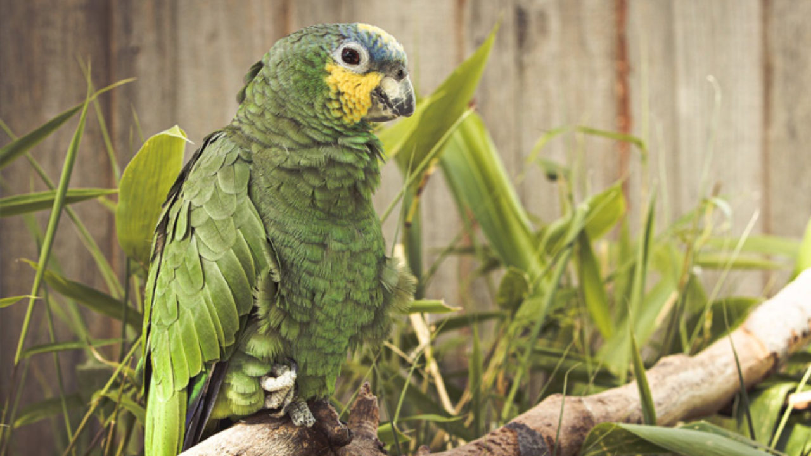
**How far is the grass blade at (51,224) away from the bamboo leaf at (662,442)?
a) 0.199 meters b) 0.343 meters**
b

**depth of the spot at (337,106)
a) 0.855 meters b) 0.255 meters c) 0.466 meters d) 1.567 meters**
c

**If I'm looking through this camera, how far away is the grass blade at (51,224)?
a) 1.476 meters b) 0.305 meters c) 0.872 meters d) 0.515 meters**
d

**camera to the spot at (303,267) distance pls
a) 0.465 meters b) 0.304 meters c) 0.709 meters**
a

